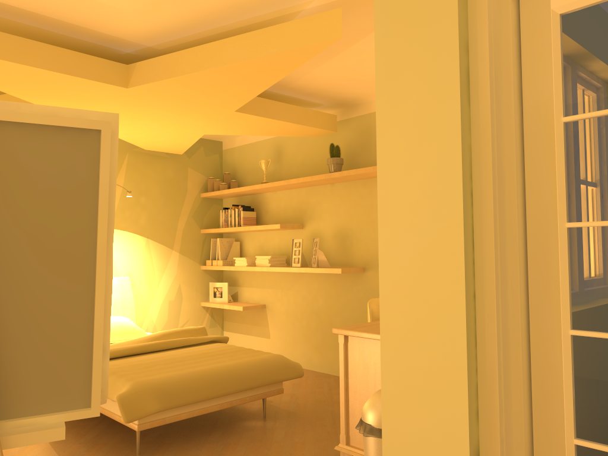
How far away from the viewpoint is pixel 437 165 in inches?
68.5

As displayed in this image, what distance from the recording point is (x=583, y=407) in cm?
159

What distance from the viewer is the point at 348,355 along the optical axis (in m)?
2.72

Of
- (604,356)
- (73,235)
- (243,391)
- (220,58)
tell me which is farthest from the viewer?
(243,391)

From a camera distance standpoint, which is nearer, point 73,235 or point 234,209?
point 73,235

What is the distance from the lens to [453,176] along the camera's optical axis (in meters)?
1.70

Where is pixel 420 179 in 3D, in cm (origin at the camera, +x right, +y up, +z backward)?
(40, 17, -179)

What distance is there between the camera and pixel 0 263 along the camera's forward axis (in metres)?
1.12

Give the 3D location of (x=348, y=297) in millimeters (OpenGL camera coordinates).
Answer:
(391, -617, -4654)

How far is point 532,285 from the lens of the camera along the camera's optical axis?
1693mm

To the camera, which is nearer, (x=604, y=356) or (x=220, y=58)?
(x=604, y=356)

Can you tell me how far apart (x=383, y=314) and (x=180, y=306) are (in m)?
4.10

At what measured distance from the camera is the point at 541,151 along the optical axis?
1681 mm

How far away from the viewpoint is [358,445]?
2.66m

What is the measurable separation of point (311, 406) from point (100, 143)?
3064 mm

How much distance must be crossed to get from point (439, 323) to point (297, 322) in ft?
11.4

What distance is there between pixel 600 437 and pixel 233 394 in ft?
7.16

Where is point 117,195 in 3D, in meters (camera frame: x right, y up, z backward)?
(-1.84, 0.32, -5.18)

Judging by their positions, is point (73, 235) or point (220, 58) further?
point (220, 58)

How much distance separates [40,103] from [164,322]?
2.66m

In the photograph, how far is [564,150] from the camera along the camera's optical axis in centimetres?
165

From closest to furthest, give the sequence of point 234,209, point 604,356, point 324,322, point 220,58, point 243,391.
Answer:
point 604,356 → point 220,58 → point 243,391 → point 324,322 → point 234,209

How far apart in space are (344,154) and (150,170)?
2.07m
